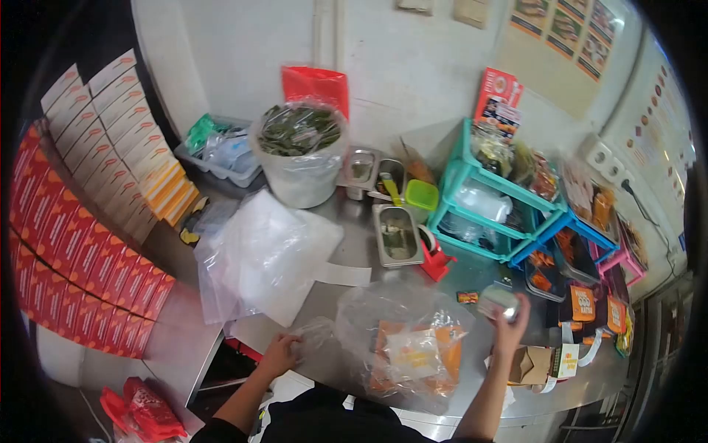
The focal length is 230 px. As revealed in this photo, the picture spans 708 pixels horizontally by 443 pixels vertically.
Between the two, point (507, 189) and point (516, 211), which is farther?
point (516, 211)

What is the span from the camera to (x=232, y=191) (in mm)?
769

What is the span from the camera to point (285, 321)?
0.507m

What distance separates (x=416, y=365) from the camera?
387 mm

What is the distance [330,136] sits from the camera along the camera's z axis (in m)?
0.567

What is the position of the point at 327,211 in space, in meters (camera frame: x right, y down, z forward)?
(-0.099, -0.023, 0.759)

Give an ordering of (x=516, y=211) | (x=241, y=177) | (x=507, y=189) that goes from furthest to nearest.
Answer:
(x=241, y=177), (x=516, y=211), (x=507, y=189)

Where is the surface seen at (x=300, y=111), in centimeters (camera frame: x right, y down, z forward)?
(-16.4, -31.4, 59.8)

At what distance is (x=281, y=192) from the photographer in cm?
62.3

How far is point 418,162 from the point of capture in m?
0.642

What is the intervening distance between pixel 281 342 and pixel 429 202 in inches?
20.70

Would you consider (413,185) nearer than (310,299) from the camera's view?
No

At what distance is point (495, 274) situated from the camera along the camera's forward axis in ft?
2.050

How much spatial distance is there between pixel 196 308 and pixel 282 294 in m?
0.294

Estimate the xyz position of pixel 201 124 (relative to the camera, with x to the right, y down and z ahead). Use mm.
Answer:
(-731, -444, 815)

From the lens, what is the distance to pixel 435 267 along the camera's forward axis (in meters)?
0.578

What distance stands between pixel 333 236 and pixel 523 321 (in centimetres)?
53.5

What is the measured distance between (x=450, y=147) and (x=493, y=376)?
1.911 feet

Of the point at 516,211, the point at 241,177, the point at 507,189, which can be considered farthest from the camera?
the point at 241,177

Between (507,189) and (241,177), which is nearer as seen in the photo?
(507,189)

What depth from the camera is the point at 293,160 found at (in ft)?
1.582

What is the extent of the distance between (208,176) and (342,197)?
2.142ft

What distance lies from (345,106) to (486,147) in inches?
15.33
